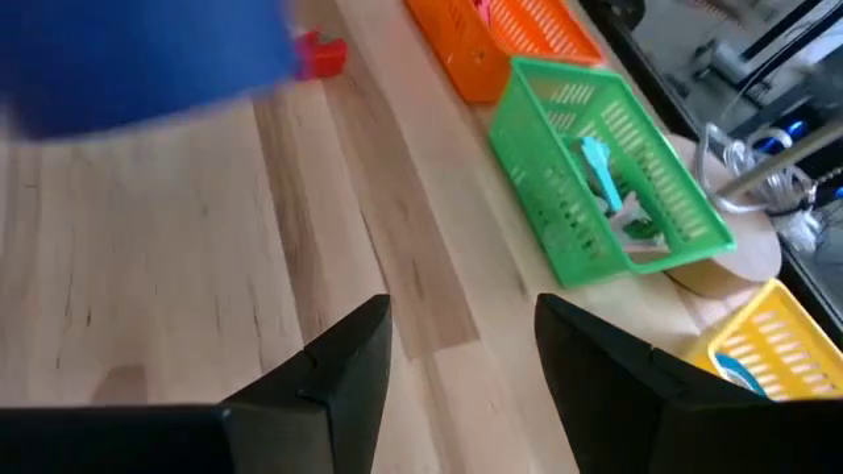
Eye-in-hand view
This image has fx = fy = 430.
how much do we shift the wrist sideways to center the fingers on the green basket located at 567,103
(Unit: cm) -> right: 9.1
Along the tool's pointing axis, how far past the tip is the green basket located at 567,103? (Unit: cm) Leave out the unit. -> 23.9
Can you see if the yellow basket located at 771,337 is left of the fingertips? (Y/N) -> N
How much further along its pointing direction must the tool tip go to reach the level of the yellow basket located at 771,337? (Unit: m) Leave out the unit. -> 0.133
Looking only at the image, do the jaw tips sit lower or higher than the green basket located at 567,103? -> lower
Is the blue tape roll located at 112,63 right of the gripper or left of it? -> left
